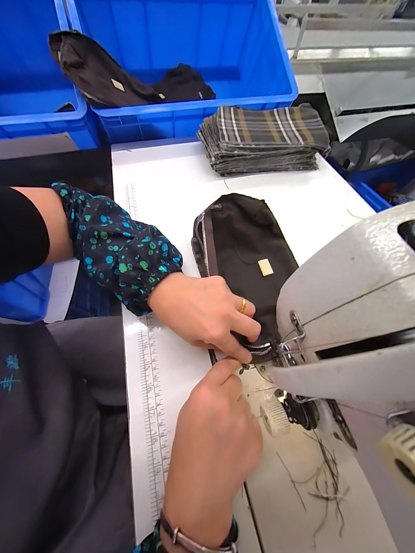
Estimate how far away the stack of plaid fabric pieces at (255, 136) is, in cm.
47.1
